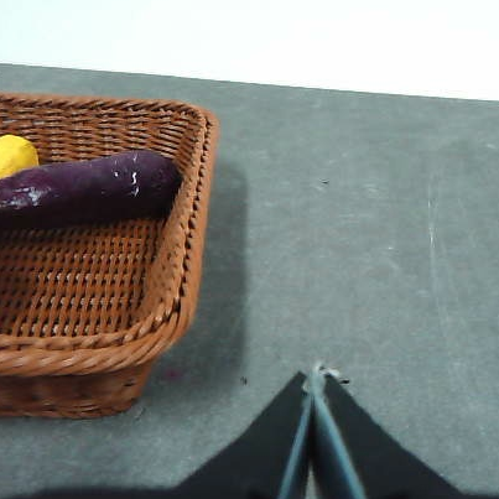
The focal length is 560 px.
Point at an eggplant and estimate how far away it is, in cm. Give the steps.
Location: (134, 183)
Endpoints: (44, 165), (51, 227)
Apparent size = √((51 - 44)² + (227 - 165)²) = 62 px
Real size ≈ 3.6 cm
Distance = focal length × real size / apparent size = 560 × 3.6 / 62 = 32.5 cm
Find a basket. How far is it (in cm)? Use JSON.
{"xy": [88, 302], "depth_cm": 31.4}
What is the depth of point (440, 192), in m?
0.489
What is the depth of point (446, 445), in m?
0.263
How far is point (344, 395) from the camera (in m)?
0.113
